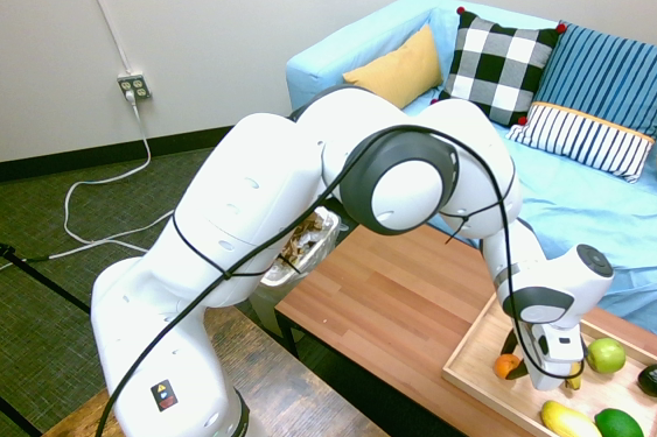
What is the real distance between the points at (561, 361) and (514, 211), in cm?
38.7
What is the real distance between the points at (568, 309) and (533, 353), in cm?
16.8
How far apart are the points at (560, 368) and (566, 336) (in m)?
0.06
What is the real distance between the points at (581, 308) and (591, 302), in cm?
1.8
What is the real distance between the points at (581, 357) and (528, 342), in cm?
10.9
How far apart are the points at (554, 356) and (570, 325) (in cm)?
5.9
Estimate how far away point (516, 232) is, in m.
0.57
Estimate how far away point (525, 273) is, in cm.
73.6
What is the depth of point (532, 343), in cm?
87.5
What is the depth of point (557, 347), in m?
0.79
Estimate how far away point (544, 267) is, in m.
0.74
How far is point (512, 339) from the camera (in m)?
0.96
